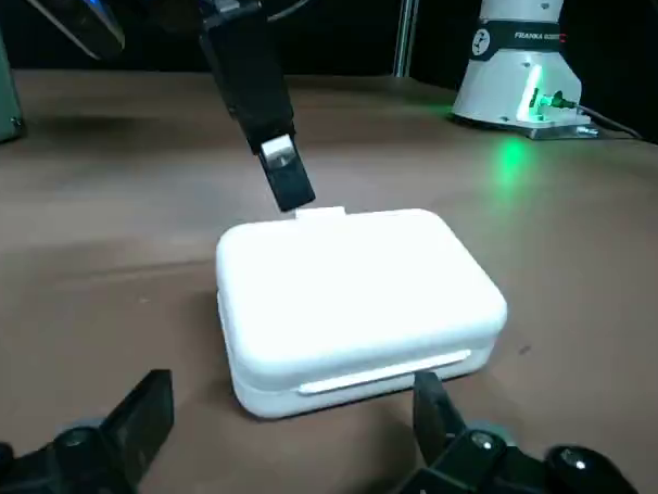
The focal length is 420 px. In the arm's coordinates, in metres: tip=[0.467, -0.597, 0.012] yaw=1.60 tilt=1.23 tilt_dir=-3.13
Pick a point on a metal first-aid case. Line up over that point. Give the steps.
Metal first-aid case: pixel (341, 304)
Where the gripper would land: (295, 376)
Gap right in the image ≈ 0.015 m
Gap up in the image ≈ 0.010 m
Image right, in the arm's axes = (cos(yaw), sin(yaw)) = (cos(1.60), sin(1.60)) = (-0.029, 1.000)
Image up, in the arm's axes = (-sin(yaw), cos(yaw)) = (-1.000, -0.029)
Move = gap right · image right + gap up · image up = 0.015 · (-0.029, 1.000) + 0.010 · (-1.000, -0.029) = (-0.010, 0.015) m
Goal = tip + move = (0.467, -0.597) + (-0.010, 0.015) = (0.457, -0.582) m
Distance to move = √((-0.010)² + 0.015²) = 0.018 m
Lined up already (within 0.02 m)? 0.018 < 0.02, so yes
